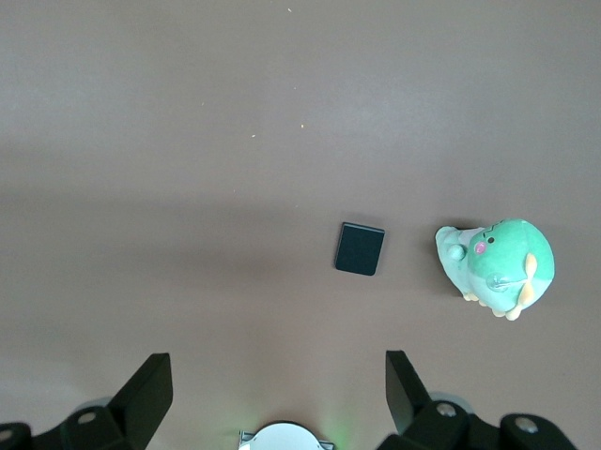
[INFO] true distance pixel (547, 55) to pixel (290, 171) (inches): 17
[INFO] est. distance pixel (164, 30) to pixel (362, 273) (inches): 20
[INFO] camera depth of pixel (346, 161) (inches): 24
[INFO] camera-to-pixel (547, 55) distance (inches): 22
